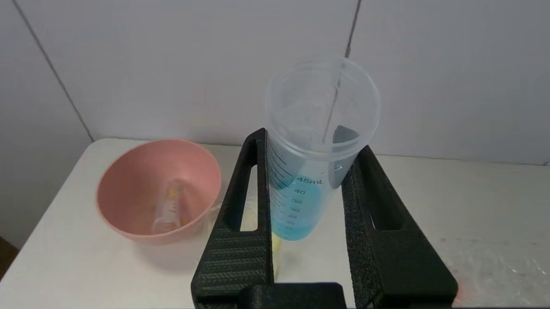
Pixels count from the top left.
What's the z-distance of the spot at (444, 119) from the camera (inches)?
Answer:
18.1 inches
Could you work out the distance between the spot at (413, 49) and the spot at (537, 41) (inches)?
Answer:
5.8 inches
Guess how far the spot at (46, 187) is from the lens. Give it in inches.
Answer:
25.7 inches
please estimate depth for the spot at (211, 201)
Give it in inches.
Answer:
16.0 inches
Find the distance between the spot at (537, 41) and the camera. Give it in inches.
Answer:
14.1 inches
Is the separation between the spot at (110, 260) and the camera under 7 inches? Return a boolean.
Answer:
false
